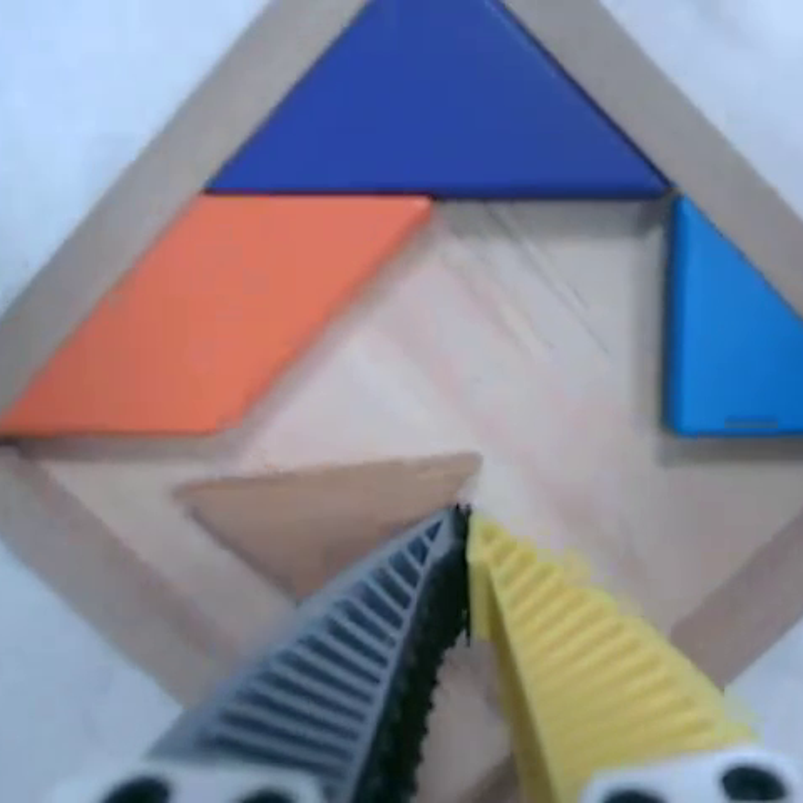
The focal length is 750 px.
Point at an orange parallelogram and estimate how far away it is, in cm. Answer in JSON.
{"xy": [209, 311], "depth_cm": 11.9}
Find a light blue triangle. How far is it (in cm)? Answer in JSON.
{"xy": [745, 352], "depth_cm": 11.6}
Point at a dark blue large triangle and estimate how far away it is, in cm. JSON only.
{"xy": [435, 109], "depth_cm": 11.3}
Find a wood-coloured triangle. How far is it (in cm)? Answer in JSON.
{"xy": [291, 509], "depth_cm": 12.8}
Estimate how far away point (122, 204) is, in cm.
11.7
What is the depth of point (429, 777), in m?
0.135
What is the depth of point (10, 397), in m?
0.121
